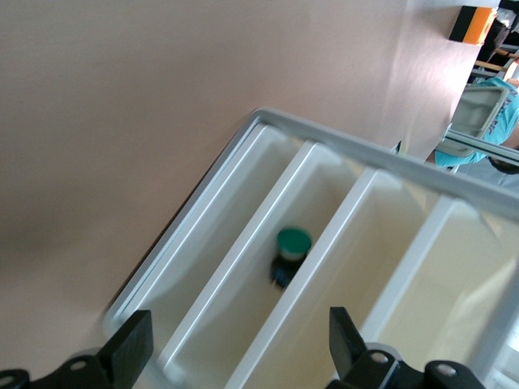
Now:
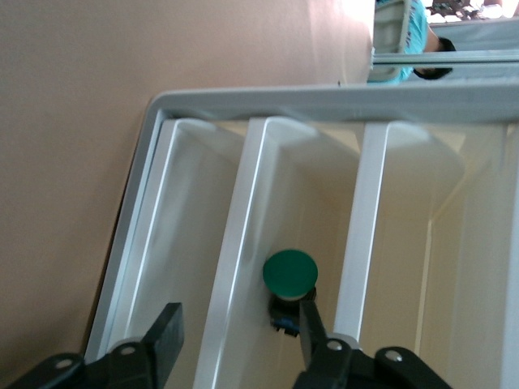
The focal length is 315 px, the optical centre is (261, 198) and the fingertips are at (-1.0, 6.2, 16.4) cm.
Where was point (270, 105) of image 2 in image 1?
[324, 138]
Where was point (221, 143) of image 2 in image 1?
[285, 149]
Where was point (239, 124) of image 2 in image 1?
[300, 141]
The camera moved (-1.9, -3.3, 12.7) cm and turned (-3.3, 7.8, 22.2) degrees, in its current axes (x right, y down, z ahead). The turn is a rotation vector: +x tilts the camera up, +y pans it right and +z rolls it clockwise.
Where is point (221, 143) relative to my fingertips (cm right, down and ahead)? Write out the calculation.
In image 1: (285, 149)
Lens distortion: small, but the point shifts too little to triangulate reliably
Estimated depth ≈ 24.6 cm
Right of the camera = (x − centre x) × depth ÷ focal length = (221 − 261) × 24.6 ÷ 315 = -3.1 cm
Down from the camera = (y − centre y) × depth ÷ focal length = (143 − 198) × 24.6 ÷ 315 = -4.3 cm
Offset = (right, down, depth) − fingertips = (-3.1, -4.3, 24.6) − (-1.0, 6.2, 16.4) = (-2.1, -10.5, 8.2) cm
Would the fingertips close on that exact spot? no
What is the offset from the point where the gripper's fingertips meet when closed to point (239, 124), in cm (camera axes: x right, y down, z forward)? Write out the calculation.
In image 1: (300, 141)
Lens distortion: small
With the camera's turn undone = (300, 141) rotated by (3.3, -7.8, -22.2) degrees = (230, 120)
Shift in x = 230 − 239 = -9 px, too small to triangulate
Estimated depth ≈ 21.1 cm
Right of the camera = (x − centre x) × depth ÷ focal length = (239 − 261) × 21.1 ÷ 315 = -1.5 cm
Down from the camera = (y − centre y) × depth ÷ focal length = (124 − 198) × 21.1 ÷ 315 = -5.0 cm
Offset = (right, down, depth) − fingertips = (-1.5, -5.0, 21.1) − (-1.0, 6.2, 16.4) = (-0.5, -11.2, 4.7) cm
Would the fingertips close on that exact spot? no
